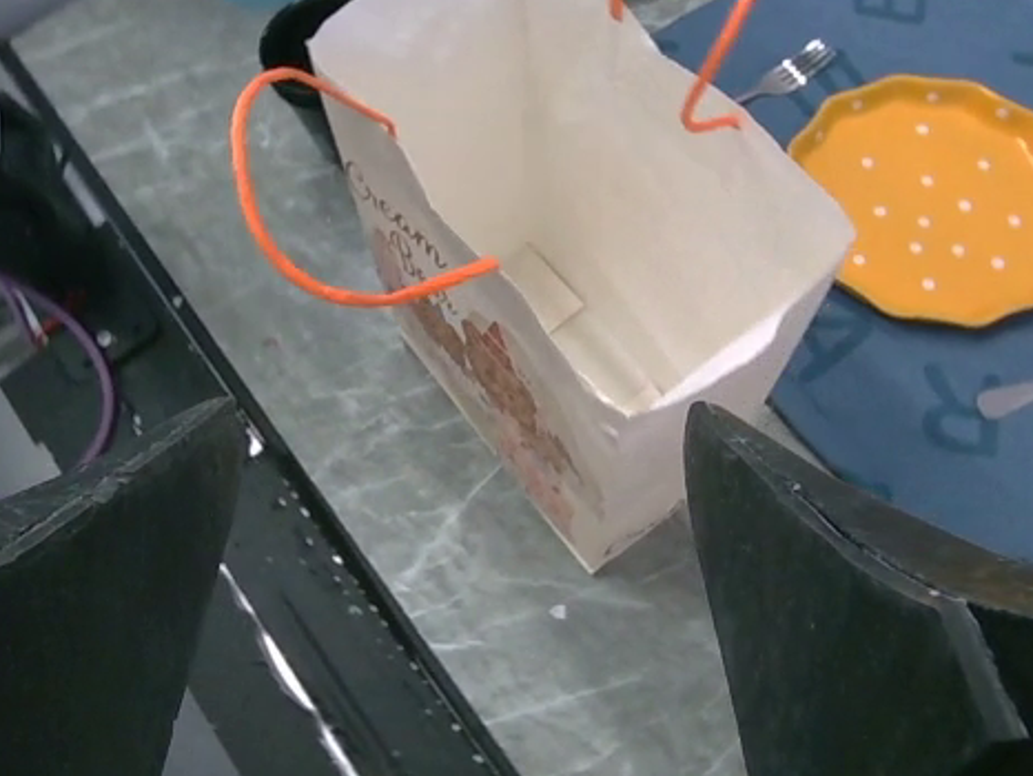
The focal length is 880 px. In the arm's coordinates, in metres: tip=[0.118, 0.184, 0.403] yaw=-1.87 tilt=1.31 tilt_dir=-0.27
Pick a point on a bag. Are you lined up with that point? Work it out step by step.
Bag: pixel (584, 233)
Going straight down, the gripper lands at: (559, 631)
Error right in the picture ≈ 0.024 m
Error up in the picture ≈ 0.220 m
Picture right, in the arm's axes = (cos(yaw), sin(yaw)) = (cos(-1.87), sin(-1.87)) = (-0.295, -0.956)
Picture up, in the arm's axes = (-sin(yaw), cos(yaw)) = (0.956, -0.295)
Move = error right · picture right + error up · picture up = 0.024 · (-0.295, -0.956) + 0.220 · (0.956, -0.295) = (0.203, -0.088) m
Target = tip + move = (0.118, 0.184) + (0.203, -0.088) = (0.321, 0.096) m
Distance to move = √(0.203² + (-0.088)²) = 0.221 m
Lined up (within 0.02 m)? 0.221 ≥ 0.02, so no
